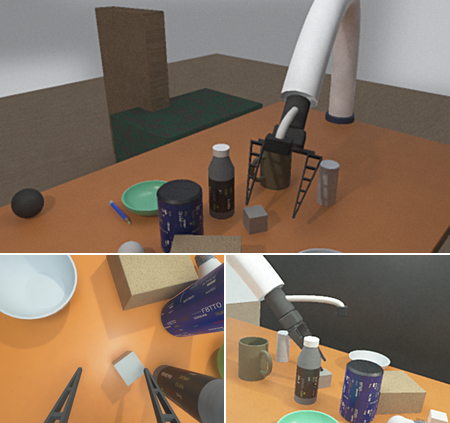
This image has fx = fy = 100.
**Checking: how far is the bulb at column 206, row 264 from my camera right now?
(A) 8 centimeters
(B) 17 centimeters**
B

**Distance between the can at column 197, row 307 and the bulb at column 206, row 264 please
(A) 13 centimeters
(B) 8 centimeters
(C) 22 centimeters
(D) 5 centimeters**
A

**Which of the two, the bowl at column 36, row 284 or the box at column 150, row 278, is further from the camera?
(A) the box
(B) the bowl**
B

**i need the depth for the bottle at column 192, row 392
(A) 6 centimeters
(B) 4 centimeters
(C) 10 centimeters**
C

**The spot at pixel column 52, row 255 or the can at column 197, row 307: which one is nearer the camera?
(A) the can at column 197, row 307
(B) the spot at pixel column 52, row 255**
A

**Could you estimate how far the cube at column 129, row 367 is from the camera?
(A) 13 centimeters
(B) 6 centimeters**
A

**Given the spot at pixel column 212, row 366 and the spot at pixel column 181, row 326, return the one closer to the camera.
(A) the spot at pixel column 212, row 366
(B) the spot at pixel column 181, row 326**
B

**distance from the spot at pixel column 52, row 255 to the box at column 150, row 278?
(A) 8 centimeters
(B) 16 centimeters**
B

